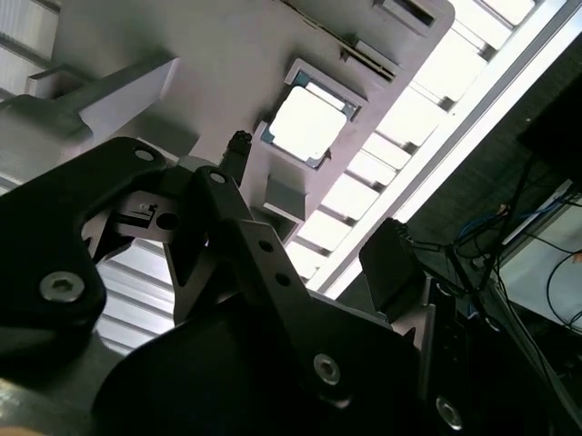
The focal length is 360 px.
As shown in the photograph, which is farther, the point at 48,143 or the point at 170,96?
the point at 170,96

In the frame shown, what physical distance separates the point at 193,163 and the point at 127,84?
0.289 ft

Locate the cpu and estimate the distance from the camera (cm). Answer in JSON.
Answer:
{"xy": [305, 123], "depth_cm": 24.6}

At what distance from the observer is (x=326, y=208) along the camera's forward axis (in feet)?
1.020

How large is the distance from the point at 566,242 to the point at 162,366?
145.2 centimetres

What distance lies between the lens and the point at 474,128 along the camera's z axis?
266mm

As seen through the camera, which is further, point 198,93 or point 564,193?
point 564,193

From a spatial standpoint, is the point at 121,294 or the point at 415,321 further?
the point at 121,294

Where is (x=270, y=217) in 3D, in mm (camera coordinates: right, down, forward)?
(-16, 1, 305)

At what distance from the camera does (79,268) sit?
0.210 feet

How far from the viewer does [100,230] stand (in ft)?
0.286

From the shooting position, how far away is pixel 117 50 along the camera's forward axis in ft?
0.787

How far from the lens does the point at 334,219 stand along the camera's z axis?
0.316 meters

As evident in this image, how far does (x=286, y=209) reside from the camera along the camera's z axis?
262 mm

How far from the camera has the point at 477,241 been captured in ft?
4.148

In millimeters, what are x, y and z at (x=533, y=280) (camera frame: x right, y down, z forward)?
(867, 228, 1269)

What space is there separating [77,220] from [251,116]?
0.202 metres

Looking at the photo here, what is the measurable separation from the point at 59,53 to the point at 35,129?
0.159 metres
